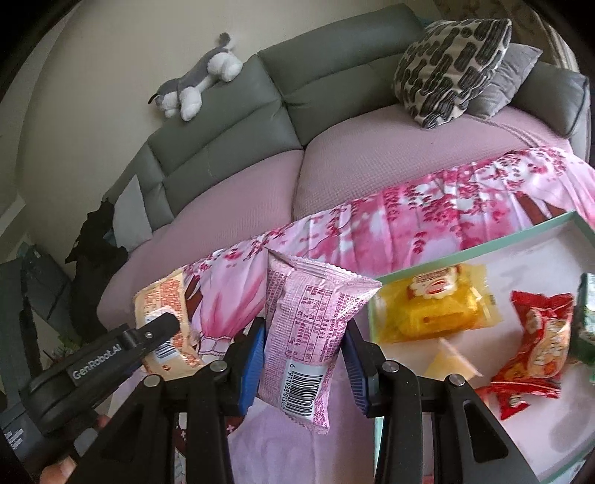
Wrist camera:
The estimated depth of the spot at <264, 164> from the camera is 79.6 cm.
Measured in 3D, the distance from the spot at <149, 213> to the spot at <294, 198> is 101.1 cm.
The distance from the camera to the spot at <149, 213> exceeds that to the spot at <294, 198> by 52.5 cm.
